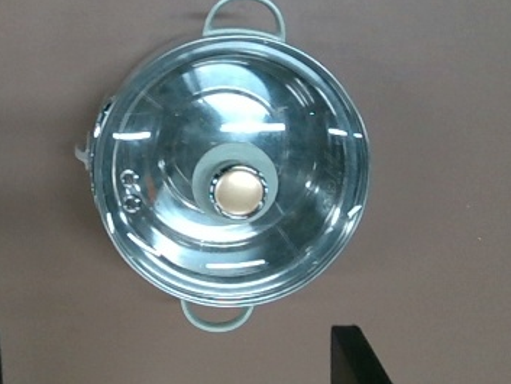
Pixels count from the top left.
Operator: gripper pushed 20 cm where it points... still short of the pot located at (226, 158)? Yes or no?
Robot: Yes.
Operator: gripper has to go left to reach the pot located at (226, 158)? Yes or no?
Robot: No.
